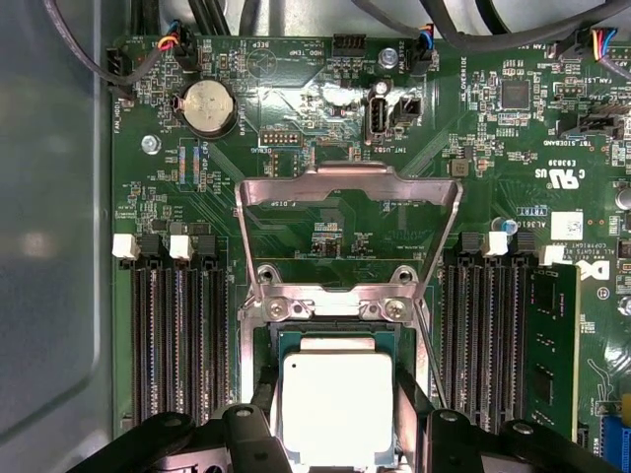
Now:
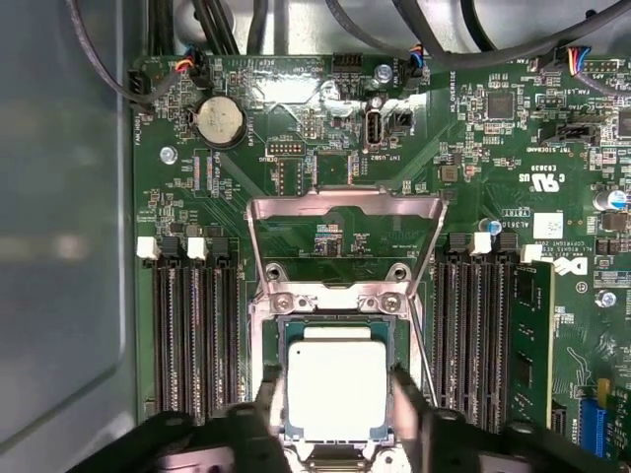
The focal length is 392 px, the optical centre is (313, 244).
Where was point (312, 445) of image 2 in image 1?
[308, 467]
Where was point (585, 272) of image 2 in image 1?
[607, 277]
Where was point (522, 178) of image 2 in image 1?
[538, 174]
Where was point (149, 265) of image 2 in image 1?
[127, 266]
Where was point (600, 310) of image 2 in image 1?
[624, 319]
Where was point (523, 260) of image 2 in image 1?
[542, 263]
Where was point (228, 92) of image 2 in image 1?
[217, 76]
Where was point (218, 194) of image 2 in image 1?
[205, 188]
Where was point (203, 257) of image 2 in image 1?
[188, 257]
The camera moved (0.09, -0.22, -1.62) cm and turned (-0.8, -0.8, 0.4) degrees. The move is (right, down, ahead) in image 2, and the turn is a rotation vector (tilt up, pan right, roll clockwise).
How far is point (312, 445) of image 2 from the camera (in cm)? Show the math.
Same point in image 1: (308, 467)
Lens distortion: small
Without the rotation = (308, 467) rotated by (0.8, 0.8, -0.4) degrees = (315, 460)
Parallax in y = 460 - 445 = 15 px
Pixels from centre = 460 - 244 = 216 px
Depth = (focal length × move down - pixels from centre × move ahead) / parallax = (392 × (-0.22) - 216 × (-1.62)) / 15 = (-86.24 - (-349.92)) / 15 = 263.68 / 15 = 17.6 cm
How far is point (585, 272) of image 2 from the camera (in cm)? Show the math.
Same point in image 1: (607, 277)
Lens distortion: small
Without the rotation = (607, 277) rotated by (0.8, 0.8, -0.4) degrees = (616, 270)
Parallax in x = 616 - 585 = 31 px
Pixels from centre = 616 - 313 = 303 px
Depth = (focal length × move right - pixels from centre × move ahead) / parallax = (392 × 0.09 - 303 × (-1.62)) / 31 = (35.28 - (-490.86)) / 31 = 526.14 / 31 = 17.0 cm
